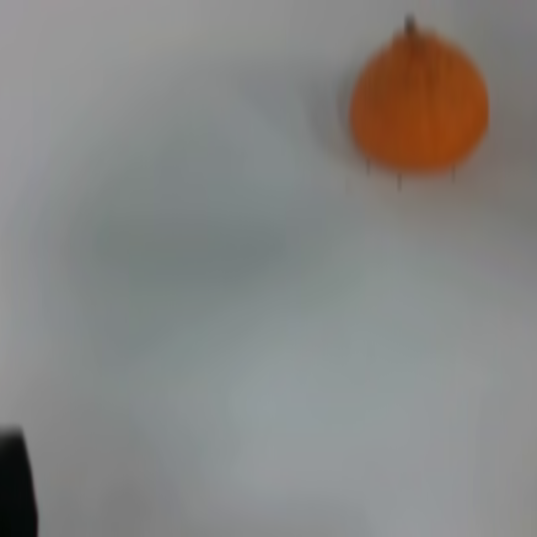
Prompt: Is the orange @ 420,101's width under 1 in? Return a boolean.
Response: False

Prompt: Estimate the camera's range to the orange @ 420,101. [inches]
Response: I'd say 16.3 in.

